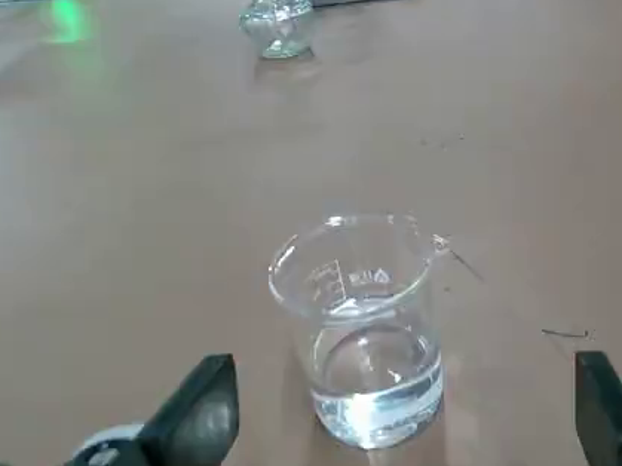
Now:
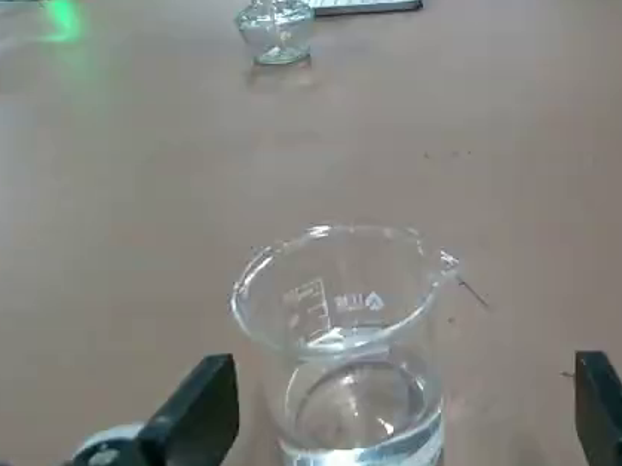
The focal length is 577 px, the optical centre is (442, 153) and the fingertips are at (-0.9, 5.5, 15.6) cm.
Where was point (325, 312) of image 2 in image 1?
[341, 286]
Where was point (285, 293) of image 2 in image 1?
[309, 272]
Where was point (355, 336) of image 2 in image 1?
[367, 305]
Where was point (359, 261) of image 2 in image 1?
[368, 245]
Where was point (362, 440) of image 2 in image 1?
[377, 387]
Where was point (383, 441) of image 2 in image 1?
[393, 387]
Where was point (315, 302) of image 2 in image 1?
[333, 278]
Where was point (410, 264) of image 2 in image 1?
[410, 245]
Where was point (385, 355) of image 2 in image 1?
[392, 319]
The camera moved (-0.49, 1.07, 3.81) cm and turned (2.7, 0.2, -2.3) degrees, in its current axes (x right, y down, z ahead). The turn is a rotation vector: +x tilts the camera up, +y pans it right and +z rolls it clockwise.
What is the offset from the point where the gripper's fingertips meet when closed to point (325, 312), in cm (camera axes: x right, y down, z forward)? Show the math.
In image 1: (341, 286)
Lens distortion: small
Corrected for the turn = (341, 286) rotated by (-2.7, -0.2, 2.3) degrees = (332, 311)
Shift in x = 332 - 325 = 7 px, too small to triangulate
Depth by eye ≈ 19.1 cm
Right of the camera = (x - centre x) × depth / focal length = (325 - 442) × 19.1 / 577 = -3.9 cm
Down from the camera = (y - centre y) × depth / focal length = (312 - 153) × 19.1 / 577 = 5.3 cm
From the fingertips = (right, down, depth) - fingertips = (-3.9, 5.3, 19.1) - (-0.9, 5.5, 15.6) = (-3.0, -0.2, 3.5) cm
Would closing now pinch that exact spot? no
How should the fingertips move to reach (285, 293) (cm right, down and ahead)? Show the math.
In image 1: (309, 272)
Lens distortion: small
Corrected for the turn = (309, 272) rotated by (-2.7, -0.2, 2.3) degrees = (300, 295)
Shift in x = 300 - 285 = 15 px
Pixels from centre = 300 - 442 = -142 px
Depth = (focal length × move right - pixels from centre × move ahead) / shift = (577 × (-0.49) - (-142) × 3.81) / 15 = (-282.73 - (-541.02)) / 15 = 258.29 / 15 = 17.2 cm
Right of the camera = (x - centre x) × depth / focal length = (285 - 442) × 17.2 / 577 = -4.7 cm
Down from the camera = (y - centre y) × depth / focal length = (293 - 153) × 17.2 / 577 = 4.2 cm
From the fingertips = (right, down, depth) - fingertips = (-4.7, 4.2, 17.2) - (-0.9, 5.5, 15.6) = (-3.8, -1.3, 1.6) cm
Would closing now pinch that exact spot? no
